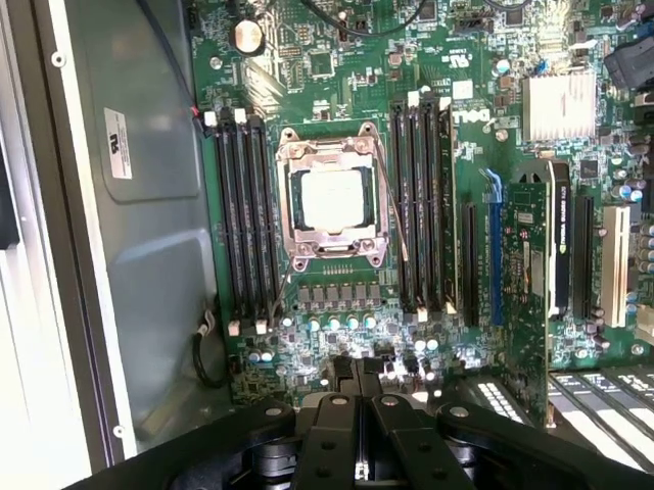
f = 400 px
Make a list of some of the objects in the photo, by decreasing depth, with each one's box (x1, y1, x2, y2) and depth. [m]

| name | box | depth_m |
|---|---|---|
| black RAM module | [436, 107, 459, 309] | 0.276 |
| green computer motherboard | [188, 0, 654, 424] | 0.269 |
| silver heatsink | [522, 70, 596, 141] | 0.265 |

